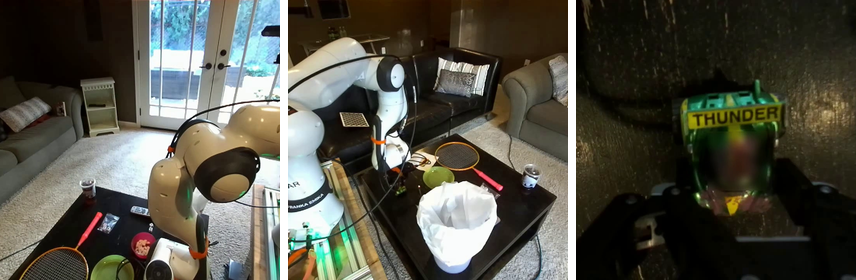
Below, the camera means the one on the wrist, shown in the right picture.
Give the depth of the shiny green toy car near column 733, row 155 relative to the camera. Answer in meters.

0.149m

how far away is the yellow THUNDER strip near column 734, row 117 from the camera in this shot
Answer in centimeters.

14.5cm

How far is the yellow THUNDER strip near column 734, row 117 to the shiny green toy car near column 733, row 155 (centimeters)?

2.0cm

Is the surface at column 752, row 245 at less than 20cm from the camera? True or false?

true

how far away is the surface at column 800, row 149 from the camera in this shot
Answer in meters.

0.204m

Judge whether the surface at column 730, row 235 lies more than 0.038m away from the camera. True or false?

true

